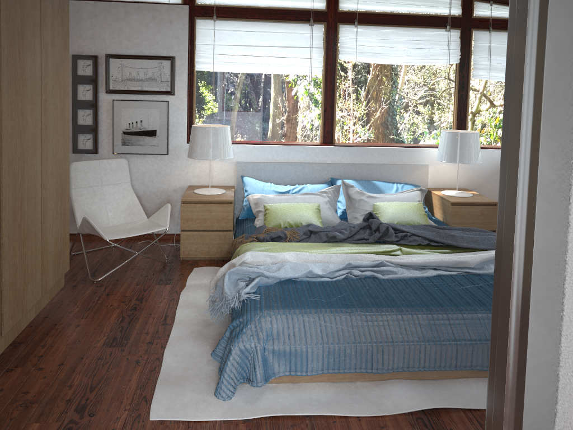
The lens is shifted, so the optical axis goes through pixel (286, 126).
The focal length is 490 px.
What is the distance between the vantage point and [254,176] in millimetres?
4630

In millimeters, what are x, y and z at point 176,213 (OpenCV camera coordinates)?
(-1041, 820, 4623)

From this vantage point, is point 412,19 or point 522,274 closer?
point 522,274

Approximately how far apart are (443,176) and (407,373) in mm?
2732

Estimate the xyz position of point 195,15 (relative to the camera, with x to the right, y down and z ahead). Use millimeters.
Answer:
(-866, -1056, 4648)

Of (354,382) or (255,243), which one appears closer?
(354,382)

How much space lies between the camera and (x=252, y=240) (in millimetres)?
3556

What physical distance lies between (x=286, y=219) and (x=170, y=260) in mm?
1046

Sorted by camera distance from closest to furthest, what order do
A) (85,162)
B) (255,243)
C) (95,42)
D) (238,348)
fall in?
1. (238,348)
2. (255,243)
3. (85,162)
4. (95,42)

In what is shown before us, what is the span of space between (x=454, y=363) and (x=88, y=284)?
2495 millimetres

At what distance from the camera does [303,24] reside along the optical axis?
4728 millimetres

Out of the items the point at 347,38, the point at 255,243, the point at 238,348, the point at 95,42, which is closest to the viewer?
the point at 238,348

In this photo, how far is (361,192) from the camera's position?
13.9ft

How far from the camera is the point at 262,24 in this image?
4691 mm

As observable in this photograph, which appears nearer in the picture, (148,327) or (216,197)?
(148,327)

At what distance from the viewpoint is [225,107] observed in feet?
15.5

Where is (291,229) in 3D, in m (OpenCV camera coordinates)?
(0.04, 0.78, 3.69)

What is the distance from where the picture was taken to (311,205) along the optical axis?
402cm

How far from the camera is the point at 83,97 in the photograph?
4.44m

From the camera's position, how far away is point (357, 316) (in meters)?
2.46

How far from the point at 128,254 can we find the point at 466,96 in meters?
3.54

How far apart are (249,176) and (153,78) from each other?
4.17 feet

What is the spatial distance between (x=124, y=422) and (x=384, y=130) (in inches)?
138
